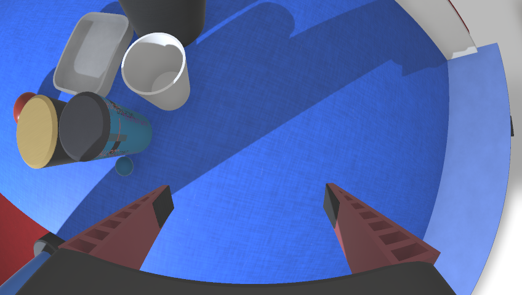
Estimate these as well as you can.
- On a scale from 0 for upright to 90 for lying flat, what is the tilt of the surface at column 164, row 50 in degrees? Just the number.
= 1
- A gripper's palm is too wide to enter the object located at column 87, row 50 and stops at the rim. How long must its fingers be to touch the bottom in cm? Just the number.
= 2
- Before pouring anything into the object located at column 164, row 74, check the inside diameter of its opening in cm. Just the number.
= 6
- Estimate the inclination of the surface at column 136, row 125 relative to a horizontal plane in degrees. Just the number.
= 90
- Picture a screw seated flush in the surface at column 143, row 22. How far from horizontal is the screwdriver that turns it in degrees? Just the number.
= 0
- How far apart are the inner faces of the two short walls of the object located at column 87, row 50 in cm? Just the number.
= 12
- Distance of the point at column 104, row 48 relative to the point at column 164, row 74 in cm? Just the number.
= 12
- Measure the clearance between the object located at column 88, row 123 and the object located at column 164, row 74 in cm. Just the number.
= 2
